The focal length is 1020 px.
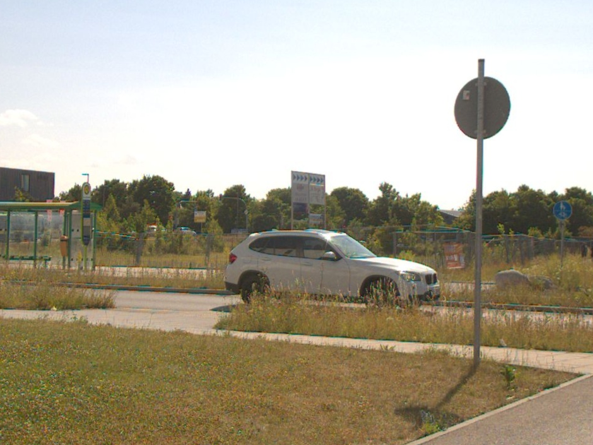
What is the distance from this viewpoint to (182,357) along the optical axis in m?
9.95

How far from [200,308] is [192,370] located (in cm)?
1140

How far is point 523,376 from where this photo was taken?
960 centimetres

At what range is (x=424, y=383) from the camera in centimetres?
924

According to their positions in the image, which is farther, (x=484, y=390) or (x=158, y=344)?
(x=158, y=344)

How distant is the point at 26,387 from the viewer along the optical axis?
8.05m

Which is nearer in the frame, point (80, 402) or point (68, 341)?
point (80, 402)

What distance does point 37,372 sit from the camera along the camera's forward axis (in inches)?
346

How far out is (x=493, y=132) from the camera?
10.3 metres

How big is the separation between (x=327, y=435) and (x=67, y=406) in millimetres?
1881

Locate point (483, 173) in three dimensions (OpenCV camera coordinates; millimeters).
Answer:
(1815, -453, 10181)

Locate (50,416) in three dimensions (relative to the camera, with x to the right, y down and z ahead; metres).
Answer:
(-1.71, 1.29, 6.97)

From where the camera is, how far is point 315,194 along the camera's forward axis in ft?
110

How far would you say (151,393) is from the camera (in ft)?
26.1

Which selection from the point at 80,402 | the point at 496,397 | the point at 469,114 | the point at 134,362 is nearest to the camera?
the point at 80,402

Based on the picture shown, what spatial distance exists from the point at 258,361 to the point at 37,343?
7.91 ft

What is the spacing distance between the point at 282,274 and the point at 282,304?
4504 mm

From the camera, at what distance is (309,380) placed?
9116 millimetres

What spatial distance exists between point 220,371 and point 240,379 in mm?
381

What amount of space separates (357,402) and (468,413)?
86 cm

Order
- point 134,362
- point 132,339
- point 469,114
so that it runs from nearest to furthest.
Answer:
1. point 134,362
2. point 469,114
3. point 132,339

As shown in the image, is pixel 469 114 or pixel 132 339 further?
pixel 132 339

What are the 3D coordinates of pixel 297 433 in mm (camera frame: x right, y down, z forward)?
(2, 1364, 6959)
